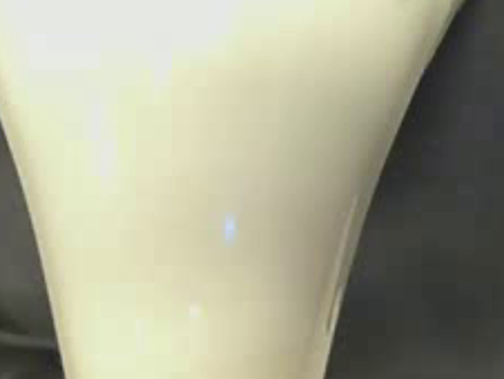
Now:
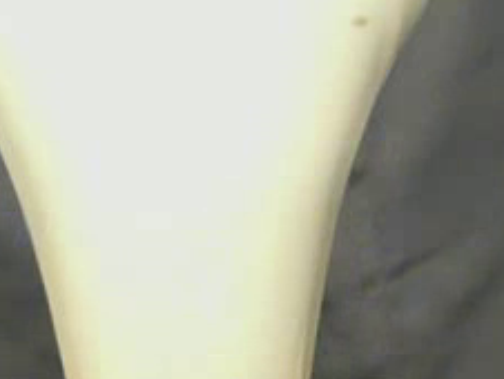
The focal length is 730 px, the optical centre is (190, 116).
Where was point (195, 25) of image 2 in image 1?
moved
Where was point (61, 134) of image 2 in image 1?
moved
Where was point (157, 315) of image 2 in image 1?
moved
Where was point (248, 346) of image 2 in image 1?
moved
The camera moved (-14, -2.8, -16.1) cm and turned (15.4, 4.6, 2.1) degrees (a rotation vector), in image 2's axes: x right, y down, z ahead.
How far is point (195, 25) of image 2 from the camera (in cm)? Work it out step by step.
Same point in image 1: it moved, so can't triangulate
Depth: about 10.9 cm
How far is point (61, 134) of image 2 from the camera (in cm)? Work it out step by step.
Same point in image 1: it moved, so can't triangulate
Depth: about 11.1 cm
